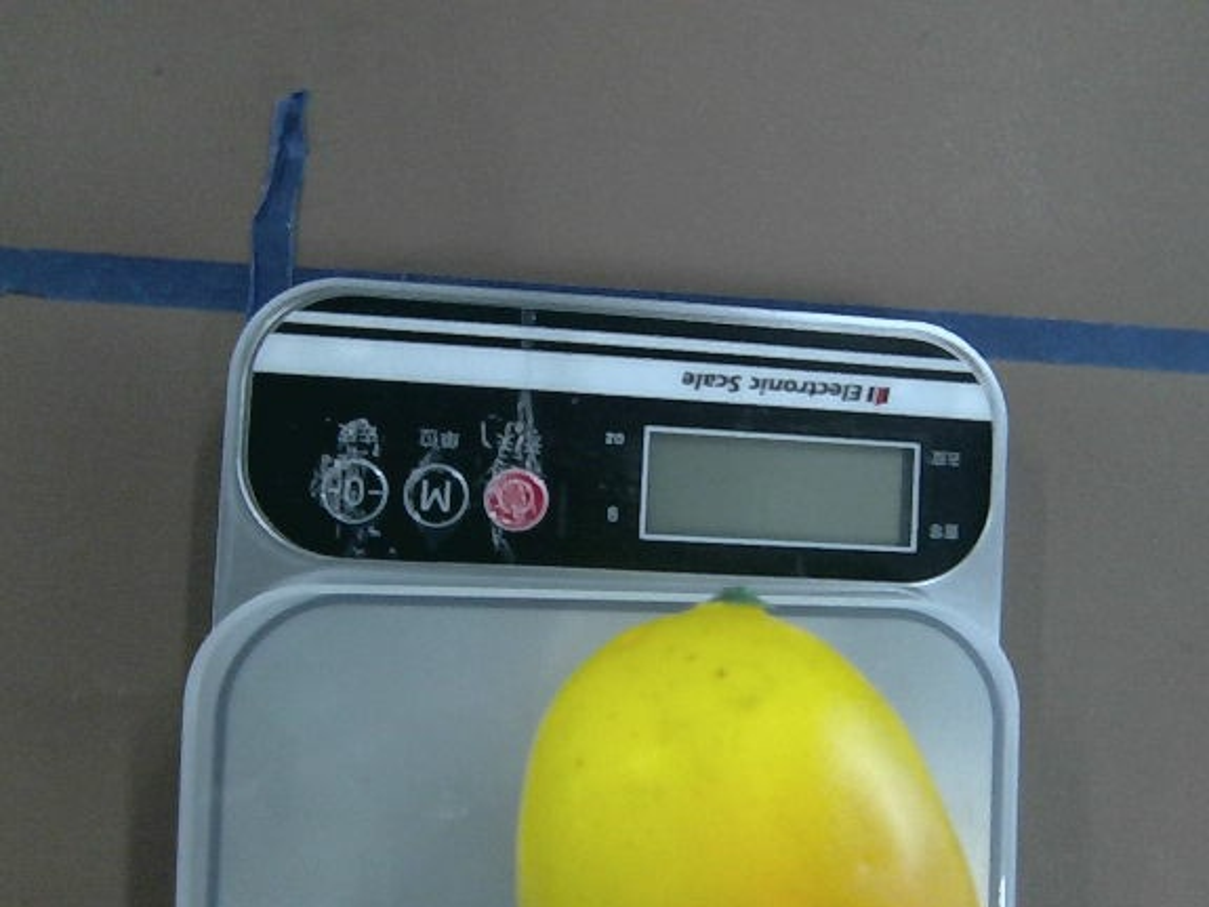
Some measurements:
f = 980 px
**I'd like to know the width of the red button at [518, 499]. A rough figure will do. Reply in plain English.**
A gripper closing on the red button at [518, 499] needs an opening of about 1 cm.

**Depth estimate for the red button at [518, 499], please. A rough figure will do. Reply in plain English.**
The distance from the camera to the red button at [518, 499] is 18 cm.

